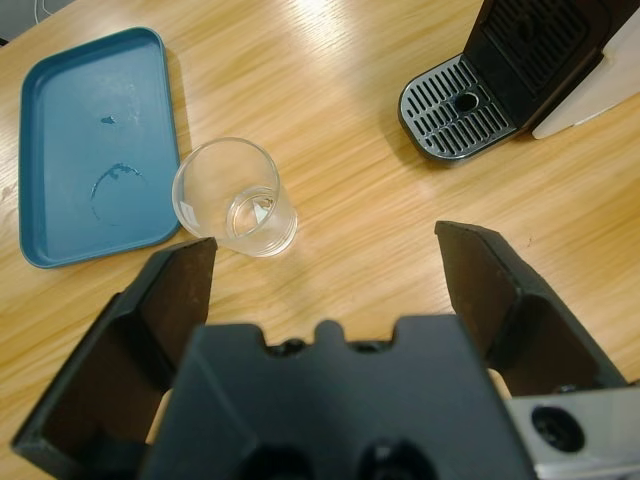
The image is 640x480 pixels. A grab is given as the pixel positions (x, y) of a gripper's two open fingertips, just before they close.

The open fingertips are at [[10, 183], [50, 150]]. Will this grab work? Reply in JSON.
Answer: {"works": true}

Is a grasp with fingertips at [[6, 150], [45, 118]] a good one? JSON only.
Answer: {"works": false, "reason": "off_balance"}

